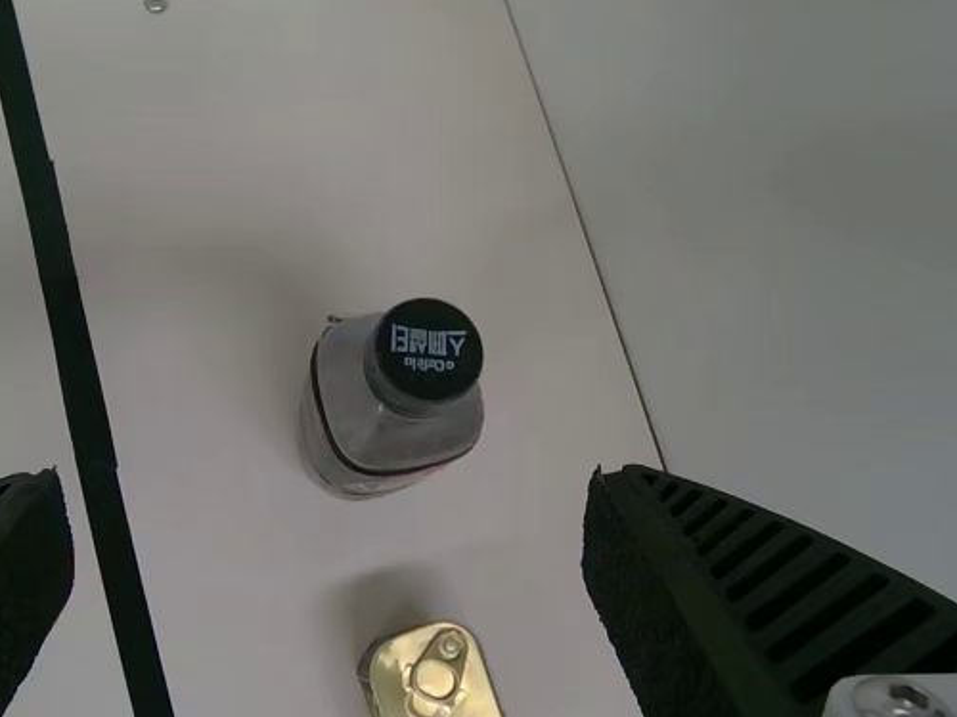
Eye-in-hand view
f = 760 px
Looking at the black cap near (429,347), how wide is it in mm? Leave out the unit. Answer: 38
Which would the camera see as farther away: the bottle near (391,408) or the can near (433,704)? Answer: can
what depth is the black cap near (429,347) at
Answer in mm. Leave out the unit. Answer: 257
